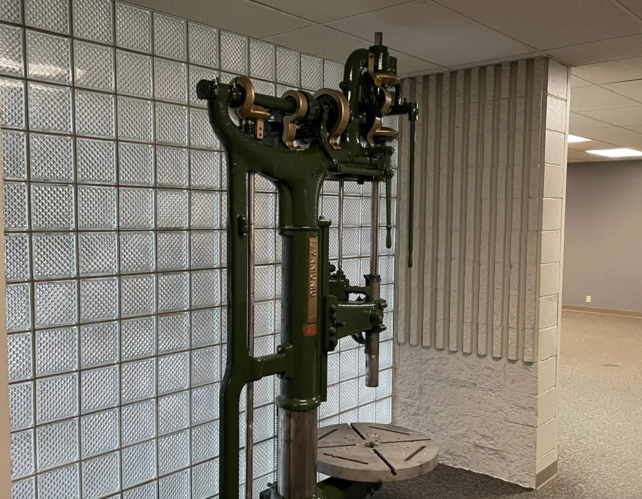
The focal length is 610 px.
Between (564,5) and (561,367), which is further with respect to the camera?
(561,367)

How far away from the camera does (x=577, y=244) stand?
9.05 metres

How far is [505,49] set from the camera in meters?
2.90

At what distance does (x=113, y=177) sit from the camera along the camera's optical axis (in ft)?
7.50

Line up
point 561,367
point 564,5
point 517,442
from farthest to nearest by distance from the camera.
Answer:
1. point 561,367
2. point 517,442
3. point 564,5

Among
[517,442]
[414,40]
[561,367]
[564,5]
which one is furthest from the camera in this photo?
[561,367]

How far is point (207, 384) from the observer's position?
267cm

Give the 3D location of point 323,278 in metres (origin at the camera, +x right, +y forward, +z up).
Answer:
(0.01, 2.27, -0.11)

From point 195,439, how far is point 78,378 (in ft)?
2.13

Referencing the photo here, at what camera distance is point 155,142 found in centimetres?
242

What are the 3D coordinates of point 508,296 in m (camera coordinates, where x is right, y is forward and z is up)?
(1.01, 3.29, -0.25)

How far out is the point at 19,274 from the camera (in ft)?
6.71

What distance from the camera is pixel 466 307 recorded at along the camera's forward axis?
11.3ft

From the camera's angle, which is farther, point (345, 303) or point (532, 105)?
point (532, 105)

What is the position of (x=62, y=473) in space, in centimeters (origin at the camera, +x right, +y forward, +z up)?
(-92, 219, -80)

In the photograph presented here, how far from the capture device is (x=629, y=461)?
363cm

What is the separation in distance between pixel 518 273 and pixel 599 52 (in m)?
1.16

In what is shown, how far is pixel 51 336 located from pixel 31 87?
850mm

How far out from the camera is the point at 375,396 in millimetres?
3613

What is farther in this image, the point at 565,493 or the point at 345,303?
the point at 565,493

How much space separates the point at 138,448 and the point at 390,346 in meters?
1.76

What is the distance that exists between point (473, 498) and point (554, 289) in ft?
3.86

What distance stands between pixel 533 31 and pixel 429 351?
184 cm
